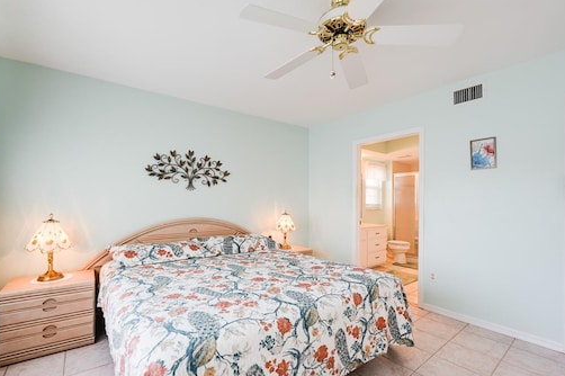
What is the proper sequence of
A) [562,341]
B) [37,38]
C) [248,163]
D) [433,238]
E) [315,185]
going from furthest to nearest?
[315,185] > [248,163] > [433,238] > [562,341] > [37,38]

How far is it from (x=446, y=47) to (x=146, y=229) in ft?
10.9

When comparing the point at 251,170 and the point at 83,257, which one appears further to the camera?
the point at 251,170

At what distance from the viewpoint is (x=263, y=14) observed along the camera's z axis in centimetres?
142

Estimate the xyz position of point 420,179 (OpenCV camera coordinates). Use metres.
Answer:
(1.61, -0.08, 3.40)

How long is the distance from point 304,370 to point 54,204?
265cm

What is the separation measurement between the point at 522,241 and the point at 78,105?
4483mm

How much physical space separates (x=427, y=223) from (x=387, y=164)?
3417 millimetres

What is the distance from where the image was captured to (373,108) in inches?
152

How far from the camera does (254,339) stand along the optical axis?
51.9 inches

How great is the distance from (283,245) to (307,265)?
1296 millimetres

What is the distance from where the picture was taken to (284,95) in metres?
3.28

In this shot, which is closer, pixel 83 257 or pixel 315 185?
pixel 83 257

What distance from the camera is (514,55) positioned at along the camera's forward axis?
262cm

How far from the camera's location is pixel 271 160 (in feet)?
13.8

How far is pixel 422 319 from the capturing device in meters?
3.01

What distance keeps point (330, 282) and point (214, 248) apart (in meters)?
1.50

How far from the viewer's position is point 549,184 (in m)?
2.60

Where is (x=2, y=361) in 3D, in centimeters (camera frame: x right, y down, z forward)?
(-211, 131, 178)

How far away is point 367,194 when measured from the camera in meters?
6.05

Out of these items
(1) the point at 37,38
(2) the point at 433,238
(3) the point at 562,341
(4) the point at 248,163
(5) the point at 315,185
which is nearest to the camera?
(1) the point at 37,38

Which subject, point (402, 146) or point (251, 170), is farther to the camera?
point (402, 146)

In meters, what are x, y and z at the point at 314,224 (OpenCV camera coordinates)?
(0.51, 0.63, 4.59)
